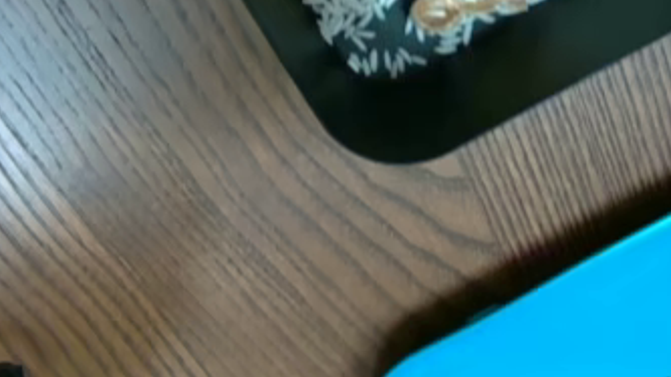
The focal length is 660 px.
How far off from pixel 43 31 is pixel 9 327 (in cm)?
11.2

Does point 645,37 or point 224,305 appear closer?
point 645,37

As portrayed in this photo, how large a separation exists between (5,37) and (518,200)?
170mm

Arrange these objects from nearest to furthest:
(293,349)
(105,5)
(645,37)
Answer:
(645,37) → (105,5) → (293,349)

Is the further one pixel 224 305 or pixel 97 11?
pixel 224 305

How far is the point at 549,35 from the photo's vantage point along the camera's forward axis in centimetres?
18.0

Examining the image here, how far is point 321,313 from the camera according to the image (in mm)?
243

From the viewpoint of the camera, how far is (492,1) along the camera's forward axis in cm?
18.6

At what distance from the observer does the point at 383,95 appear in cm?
19.7

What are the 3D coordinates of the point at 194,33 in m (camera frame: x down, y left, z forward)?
(-0.046, 0.041, 0.191)

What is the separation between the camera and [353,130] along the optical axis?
7.05 inches

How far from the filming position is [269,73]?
198 millimetres

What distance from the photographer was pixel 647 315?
253mm

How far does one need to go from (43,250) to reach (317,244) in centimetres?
9.3

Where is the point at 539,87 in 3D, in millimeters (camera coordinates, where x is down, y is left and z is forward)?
(-27, -54, 170)

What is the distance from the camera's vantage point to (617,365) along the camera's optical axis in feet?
0.867

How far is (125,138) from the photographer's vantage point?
0.206 metres

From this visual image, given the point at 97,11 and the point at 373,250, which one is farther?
the point at 373,250

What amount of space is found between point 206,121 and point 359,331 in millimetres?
100

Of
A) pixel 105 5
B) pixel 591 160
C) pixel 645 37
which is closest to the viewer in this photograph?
pixel 645 37

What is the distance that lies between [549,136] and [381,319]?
3.58 inches

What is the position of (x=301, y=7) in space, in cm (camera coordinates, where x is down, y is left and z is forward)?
(-5.2, 1.0, 18.5)

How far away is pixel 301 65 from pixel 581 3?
81 mm
